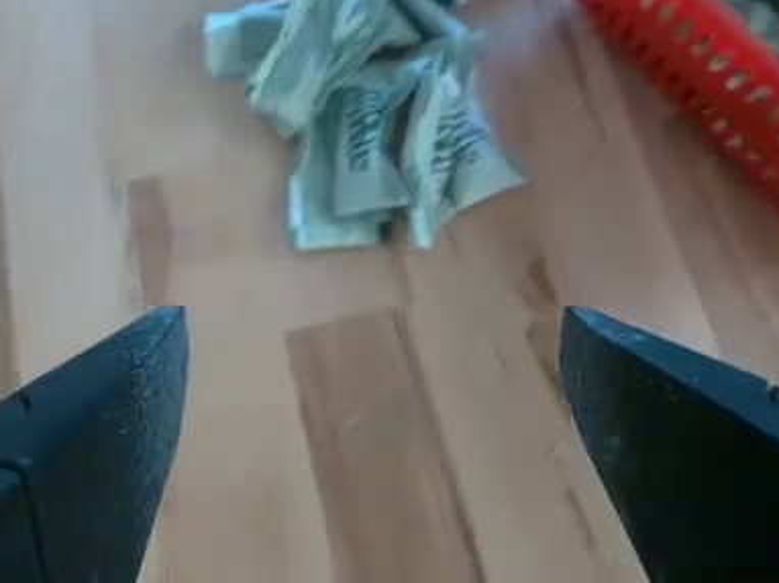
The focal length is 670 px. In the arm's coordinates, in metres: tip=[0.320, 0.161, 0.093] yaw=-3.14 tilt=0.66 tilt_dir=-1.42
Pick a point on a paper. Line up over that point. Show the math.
Paper: at (343, 23)
Spot straight below the gripper: (389, 374)
Offset right in the image ≈ -0.013 m
Offset up in the image ≈ 0.117 m
Image right, in the arm's axes = (cos(yaw), sin(yaw)) = (cos(-3.14), sin(-3.14)) = (-1.000, -0.002)
Image up, in the arm's axes = (-sin(yaw), cos(yaw)) = (0.002, -1.000)
Move = offset right · image right + offset up · image up = -0.013 · (-1.000, -0.002) + 0.117 · (0.002, -1.000) = (0.013, -0.117) m
New position = tip + move = (0.320, 0.161) + (0.013, -0.117) = (0.333, 0.044) m
Length of the move = √(0.013² + (-0.117)²) = 0.118 m
Lined up before moving (within 0.02 m)? 0.118 ≥ 0.02, so no
